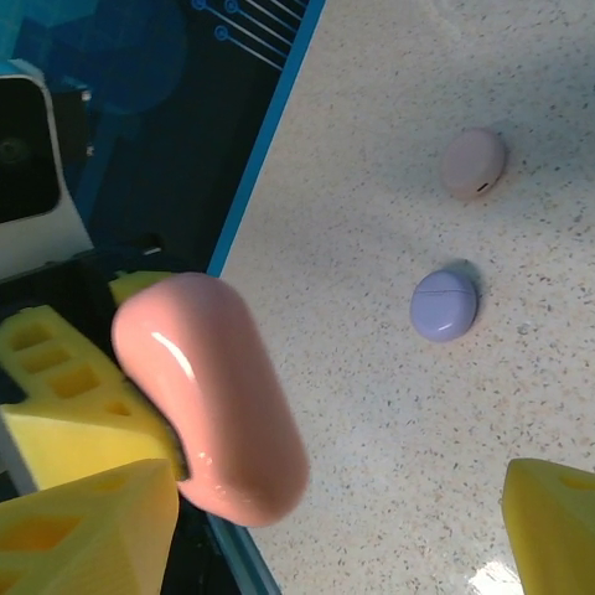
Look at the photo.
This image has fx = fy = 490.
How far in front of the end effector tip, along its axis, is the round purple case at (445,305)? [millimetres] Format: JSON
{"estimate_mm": 214}
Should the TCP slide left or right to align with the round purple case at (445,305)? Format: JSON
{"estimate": "right"}
